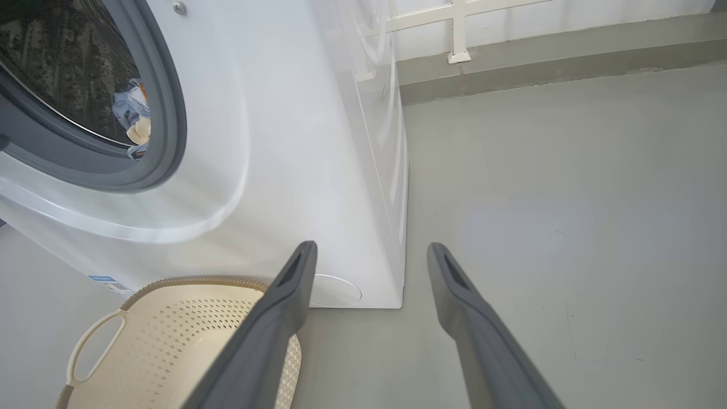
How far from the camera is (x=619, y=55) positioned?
718mm

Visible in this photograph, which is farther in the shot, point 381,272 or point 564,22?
point 564,22

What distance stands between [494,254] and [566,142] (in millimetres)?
350

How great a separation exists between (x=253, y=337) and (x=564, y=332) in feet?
1.460

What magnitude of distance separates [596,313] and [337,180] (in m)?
0.400

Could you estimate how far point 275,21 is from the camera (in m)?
0.162

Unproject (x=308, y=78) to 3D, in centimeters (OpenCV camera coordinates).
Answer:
(-3.7, -8.3, 18.5)

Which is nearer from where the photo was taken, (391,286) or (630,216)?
(391,286)

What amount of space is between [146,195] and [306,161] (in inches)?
9.22

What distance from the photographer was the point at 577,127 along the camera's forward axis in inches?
24.99

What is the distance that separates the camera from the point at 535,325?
378 mm

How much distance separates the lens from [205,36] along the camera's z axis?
18.8 centimetres

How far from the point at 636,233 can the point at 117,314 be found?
81.2cm

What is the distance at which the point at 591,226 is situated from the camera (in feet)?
1.500

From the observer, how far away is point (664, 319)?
1.112 ft

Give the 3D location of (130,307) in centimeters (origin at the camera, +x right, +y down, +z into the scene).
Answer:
(-35.9, 16.2, 41.0)

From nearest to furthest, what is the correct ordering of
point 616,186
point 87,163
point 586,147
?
point 87,163
point 616,186
point 586,147

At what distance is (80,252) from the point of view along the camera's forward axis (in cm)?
42.0

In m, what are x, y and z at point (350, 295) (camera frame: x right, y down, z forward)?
(-0.020, 0.135, 0.403)

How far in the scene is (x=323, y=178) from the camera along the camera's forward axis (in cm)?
24.7

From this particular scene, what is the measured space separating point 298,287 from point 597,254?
518 millimetres

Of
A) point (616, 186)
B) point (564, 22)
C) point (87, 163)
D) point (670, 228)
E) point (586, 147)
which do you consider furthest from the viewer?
point (564, 22)
